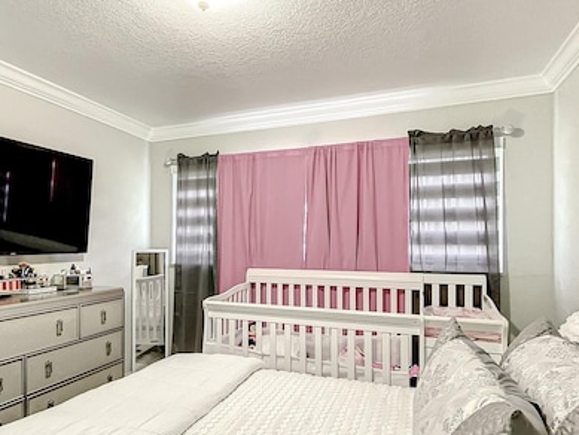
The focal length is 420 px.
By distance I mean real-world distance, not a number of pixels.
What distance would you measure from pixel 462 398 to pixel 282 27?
191 centimetres

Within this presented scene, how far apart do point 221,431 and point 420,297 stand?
6.61 ft

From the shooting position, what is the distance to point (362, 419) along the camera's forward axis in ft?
5.10

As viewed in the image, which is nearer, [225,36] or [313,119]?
[225,36]

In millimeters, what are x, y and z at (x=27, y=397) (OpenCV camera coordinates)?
(-1454, 995, 2106)

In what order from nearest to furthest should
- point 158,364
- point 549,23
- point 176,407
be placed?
point 176,407, point 158,364, point 549,23

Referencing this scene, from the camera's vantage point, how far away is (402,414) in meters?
1.62

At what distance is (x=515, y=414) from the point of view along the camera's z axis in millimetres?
833

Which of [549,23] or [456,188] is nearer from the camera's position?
[549,23]

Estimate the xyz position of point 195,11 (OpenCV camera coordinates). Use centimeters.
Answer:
(-47, -100, 203)

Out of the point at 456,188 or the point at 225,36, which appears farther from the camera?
the point at 456,188

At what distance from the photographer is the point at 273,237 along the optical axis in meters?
3.62

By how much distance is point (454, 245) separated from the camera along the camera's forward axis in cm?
318

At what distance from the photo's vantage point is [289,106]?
3.55 metres

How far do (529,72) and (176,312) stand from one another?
326 centimetres

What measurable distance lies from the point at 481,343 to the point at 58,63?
304 centimetres

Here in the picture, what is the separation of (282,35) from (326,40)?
0.86 ft

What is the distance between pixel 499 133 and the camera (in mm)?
3171

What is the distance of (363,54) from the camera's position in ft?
8.60

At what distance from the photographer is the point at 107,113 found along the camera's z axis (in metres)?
3.44

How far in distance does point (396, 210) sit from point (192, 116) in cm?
192

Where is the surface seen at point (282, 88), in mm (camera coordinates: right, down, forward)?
(-77, -941, 3147)

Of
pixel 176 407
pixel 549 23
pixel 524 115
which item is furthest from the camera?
pixel 524 115
